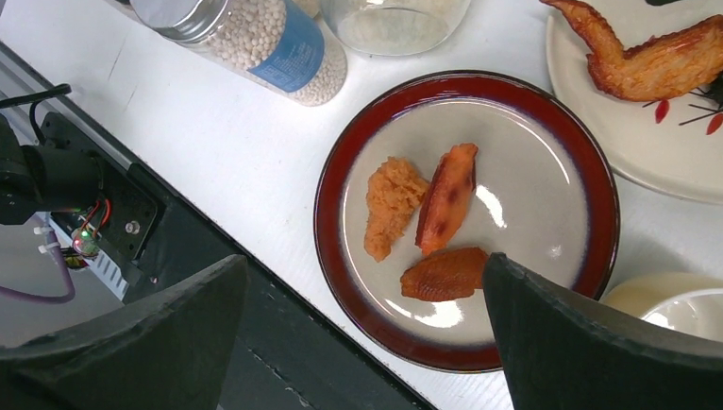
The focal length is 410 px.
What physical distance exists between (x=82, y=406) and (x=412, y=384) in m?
0.28

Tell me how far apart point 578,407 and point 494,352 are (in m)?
0.20

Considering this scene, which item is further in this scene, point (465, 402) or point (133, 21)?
point (133, 21)

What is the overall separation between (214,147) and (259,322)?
16.4 cm

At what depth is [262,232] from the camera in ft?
1.17

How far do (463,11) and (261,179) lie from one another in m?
0.21

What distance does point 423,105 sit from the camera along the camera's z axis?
0.962 feet

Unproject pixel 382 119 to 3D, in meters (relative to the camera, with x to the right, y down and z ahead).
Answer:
(0.016, -0.063, 0.301)

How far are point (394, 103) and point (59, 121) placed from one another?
391 mm

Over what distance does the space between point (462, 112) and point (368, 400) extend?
23.1cm

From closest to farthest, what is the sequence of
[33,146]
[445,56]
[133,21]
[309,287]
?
1. [445,56]
2. [309,287]
3. [33,146]
4. [133,21]

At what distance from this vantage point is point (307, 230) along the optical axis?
1.117ft

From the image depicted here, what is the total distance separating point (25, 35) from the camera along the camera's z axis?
48.6 cm

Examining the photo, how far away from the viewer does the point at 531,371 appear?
104 mm

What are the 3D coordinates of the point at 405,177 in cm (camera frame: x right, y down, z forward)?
(2.9, -1.8, 26.9)

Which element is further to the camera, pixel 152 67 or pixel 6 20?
pixel 6 20

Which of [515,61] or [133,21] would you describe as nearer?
[515,61]

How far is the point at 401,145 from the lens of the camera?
0.30m

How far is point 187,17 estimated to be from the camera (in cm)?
19.6

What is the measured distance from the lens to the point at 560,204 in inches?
10.28

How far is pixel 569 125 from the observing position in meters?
0.25

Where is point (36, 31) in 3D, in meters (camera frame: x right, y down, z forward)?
(-0.376, -0.200, 0.478)

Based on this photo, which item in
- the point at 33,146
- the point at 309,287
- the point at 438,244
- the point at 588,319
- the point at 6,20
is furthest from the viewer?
the point at 6,20
